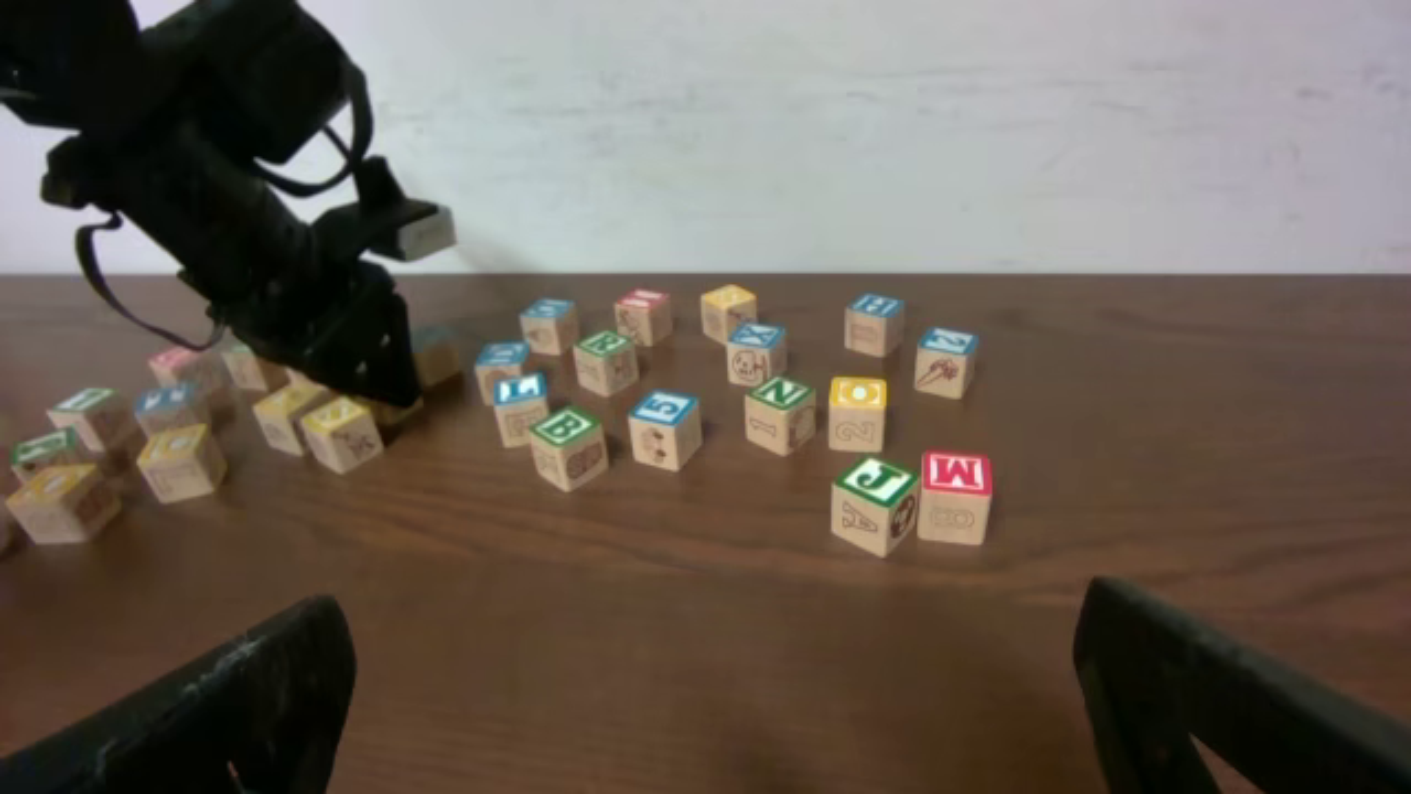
* **the small wooden cube at column 874, row 488 aperture needed:** 42 millimetres
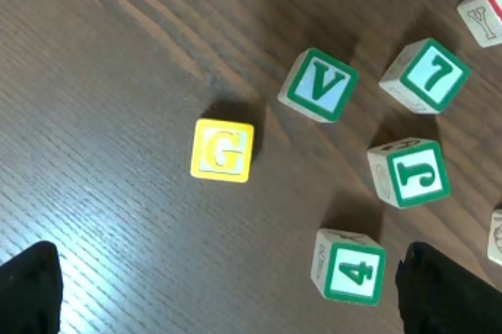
* **the yellow block at column 221, row 155 aperture needed:** 30 millimetres
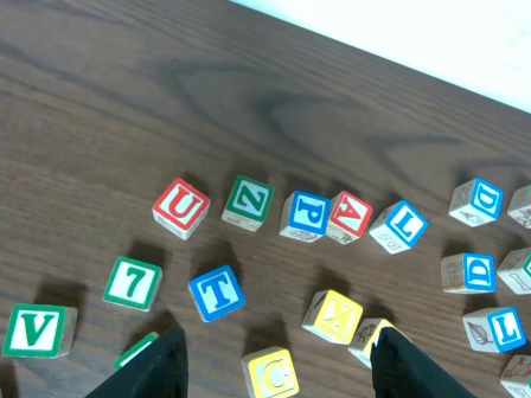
* **the yellow-faced cube at column 334, row 313 aperture needed:** 37 millimetres
